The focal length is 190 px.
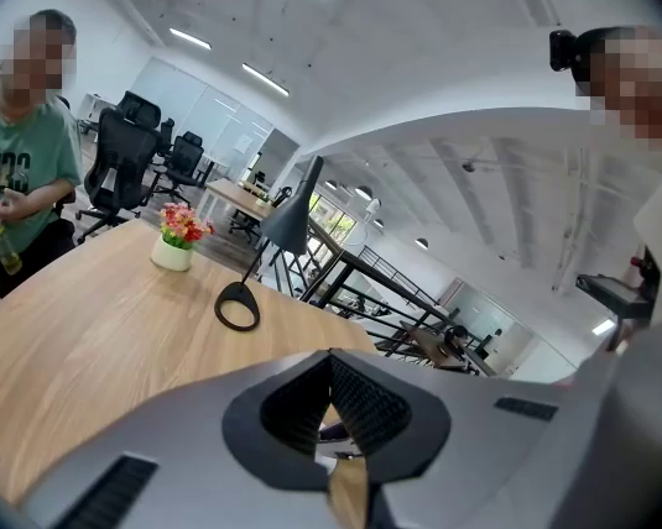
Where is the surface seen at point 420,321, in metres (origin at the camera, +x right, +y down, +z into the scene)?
(1.099, 0.718, 2.160)

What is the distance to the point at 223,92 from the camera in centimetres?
304.6

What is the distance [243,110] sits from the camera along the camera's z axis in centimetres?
353.3

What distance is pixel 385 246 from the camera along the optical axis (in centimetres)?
623.9

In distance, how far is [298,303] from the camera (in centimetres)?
82.9

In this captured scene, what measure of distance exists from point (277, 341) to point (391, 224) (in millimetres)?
6164

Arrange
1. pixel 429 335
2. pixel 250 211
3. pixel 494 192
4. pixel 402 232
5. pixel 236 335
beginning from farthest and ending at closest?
pixel 402 232, pixel 494 192, pixel 429 335, pixel 250 211, pixel 236 335

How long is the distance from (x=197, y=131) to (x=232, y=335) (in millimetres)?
5343

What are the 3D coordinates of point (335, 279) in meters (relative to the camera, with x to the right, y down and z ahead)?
(0.038, 0.120, 1.428)

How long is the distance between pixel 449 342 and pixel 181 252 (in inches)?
113.58

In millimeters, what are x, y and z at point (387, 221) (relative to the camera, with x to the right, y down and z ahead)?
(1938, -1437, 6103)

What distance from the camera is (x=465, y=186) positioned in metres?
3.00

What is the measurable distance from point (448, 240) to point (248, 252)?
17.828 feet

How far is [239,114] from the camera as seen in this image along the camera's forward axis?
3546 mm

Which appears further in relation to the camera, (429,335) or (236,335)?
(429,335)

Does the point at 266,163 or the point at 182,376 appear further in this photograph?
the point at 266,163

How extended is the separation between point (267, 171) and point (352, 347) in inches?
206.99

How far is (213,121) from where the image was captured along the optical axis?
132.48 inches

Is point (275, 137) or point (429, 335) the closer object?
point (429, 335)

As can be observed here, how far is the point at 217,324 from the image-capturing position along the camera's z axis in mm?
443

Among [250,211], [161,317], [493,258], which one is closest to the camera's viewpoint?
[161,317]

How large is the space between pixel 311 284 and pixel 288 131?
466.0cm

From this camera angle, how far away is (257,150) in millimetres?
4203
